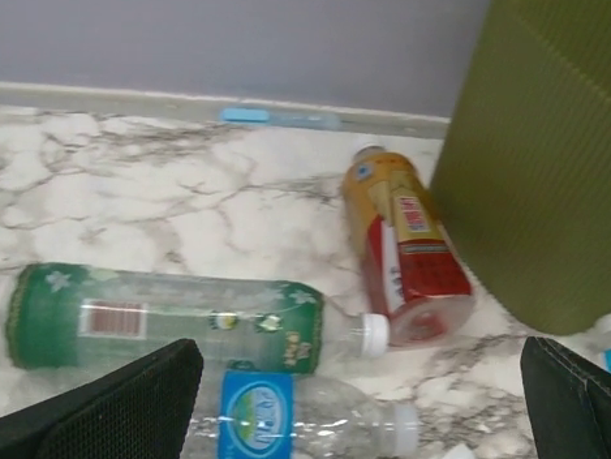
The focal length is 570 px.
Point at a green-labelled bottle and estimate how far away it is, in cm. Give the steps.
Pixel: (91, 317)
Opposite edges: (6, 314), (387, 322)
Apparent size = sqrt((387 - 6)**2 + (322 - 314)**2) = 381 px
True size ~ 21.6 cm
Distance = focal length * true size / apparent size = 570 * 21.6 / 381 = 32.3 cm
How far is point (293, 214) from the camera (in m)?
0.47
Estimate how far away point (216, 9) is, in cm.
46.8
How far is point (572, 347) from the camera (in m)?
0.46
